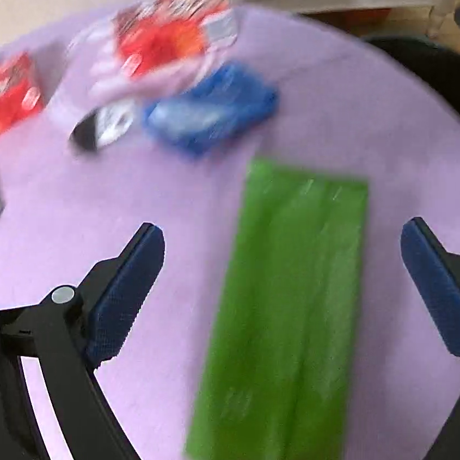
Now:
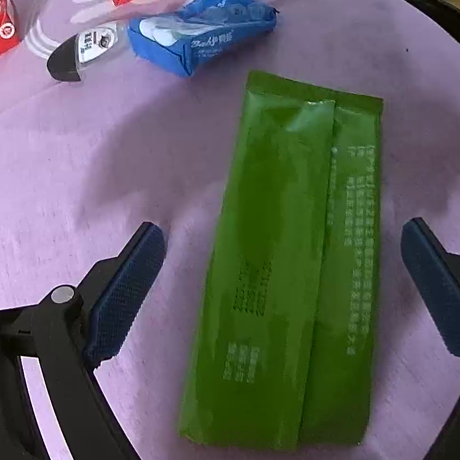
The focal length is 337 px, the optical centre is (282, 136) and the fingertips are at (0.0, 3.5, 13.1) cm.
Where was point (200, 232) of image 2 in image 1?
[205, 304]
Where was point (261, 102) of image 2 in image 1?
[260, 188]
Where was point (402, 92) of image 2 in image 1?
[391, 169]
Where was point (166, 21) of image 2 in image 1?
[176, 111]
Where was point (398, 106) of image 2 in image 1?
[385, 185]
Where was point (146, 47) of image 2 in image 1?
[159, 132]
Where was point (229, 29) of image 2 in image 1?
[232, 117]
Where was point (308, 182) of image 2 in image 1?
[299, 260]
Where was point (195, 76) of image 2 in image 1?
[203, 156]
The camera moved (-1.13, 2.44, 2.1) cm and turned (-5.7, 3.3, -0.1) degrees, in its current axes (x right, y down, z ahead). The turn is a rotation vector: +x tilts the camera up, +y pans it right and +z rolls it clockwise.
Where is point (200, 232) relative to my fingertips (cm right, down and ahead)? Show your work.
Same point in image 1: (205, 304)
Lens distortion: too large to triangulate
Depth by eye ≈ 12.0 cm
Right of the camera ≈ -3.1 cm
Down from the camera ≈ 3.6 cm
From the fingertips = (right, down, depth) - fingertips = (-3.1, 3.6, 12.0) - (0.0, 3.5, 13.1) = (-3.1, 0.1, -1.1) cm
Would closing now pinch that exact spot? maybe
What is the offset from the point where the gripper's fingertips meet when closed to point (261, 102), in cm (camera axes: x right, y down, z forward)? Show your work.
Same point in image 1: (260, 188)
Lens distortion: small
With the camera's turn undone = (260, 188) rotated by (5.7, -3.3, 0.1) degrees = (241, 154)
Parallax in y = 154 - 102 = 52 px
Pixels from centre = 154 - 136 = 18 px
Depth = (focal length · move down - pixels from centre · move ahead) / parallax = (337 · 2.44 - 18 · 2.1) / 52 = (822.28 - 37.8) / 52 = 784.48 / 52 = 15.1 cm
Right of the camera = (x - centre x) · depth / focal length = (261 - 282) · 15.1 / 337 = -0.9 cm
Down from the camera = (y - centre y) · depth / focal length = (102 - 136) · 15.1 / 337 = -1.5 cm
From the fingertips = (right, down, depth) - fingertips = (-0.9, -1.5, 15.1) - (0.0, 3.5, 13.1) = (-0.9, -5.0, 2.0) cm
Would closing now pinch that exact spot? no
